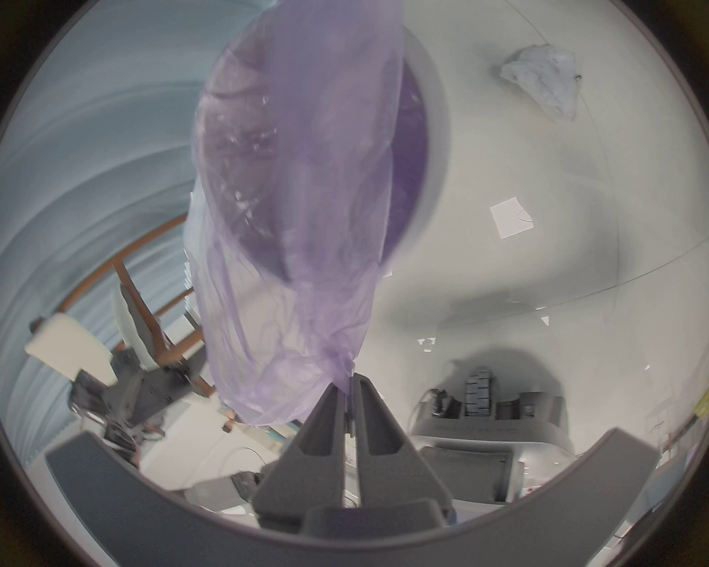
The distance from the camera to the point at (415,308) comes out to 431 mm.
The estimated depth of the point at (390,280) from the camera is 423 mm.
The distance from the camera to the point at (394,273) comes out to 409 mm.
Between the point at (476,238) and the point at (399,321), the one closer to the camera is the point at (476,238).
